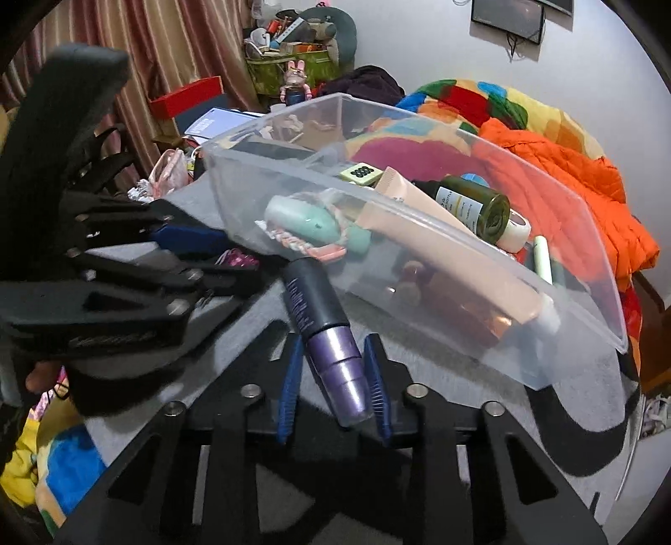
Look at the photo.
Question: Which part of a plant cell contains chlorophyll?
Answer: The chloroplasts

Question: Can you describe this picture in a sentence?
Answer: Black gripper jaws with blue pads are positioned around a small purple bottle beside a clear plastic bin of assorted items, in a cluttered room with a colourful blanket and an orange puffy garment or cover behind.

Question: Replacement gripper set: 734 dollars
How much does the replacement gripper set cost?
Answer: The replacement gripper set costs 734 dollars.

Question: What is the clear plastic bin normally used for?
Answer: It is used for storing and organising small items.

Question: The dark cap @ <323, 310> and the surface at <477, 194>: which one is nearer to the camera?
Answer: Should be the dark cap @ <323, 310>.

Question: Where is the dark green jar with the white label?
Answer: It is inside the clear plastic bin.

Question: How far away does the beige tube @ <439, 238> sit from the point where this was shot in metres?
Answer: Somewhere near 0.090m.

